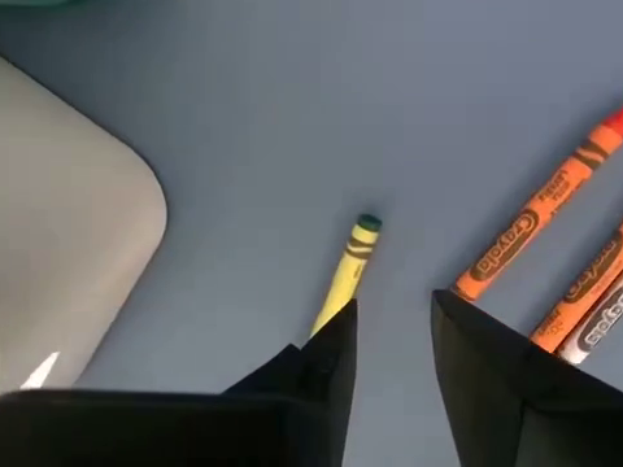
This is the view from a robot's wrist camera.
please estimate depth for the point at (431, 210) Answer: The point at (431, 210) sits about 0.142 metres away.
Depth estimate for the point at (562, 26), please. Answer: About 0.117 metres.
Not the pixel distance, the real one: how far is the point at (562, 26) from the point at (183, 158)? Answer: It comes to 0.126 metres.
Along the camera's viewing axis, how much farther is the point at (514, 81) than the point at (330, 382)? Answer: Depth difference is 0.063 metres.
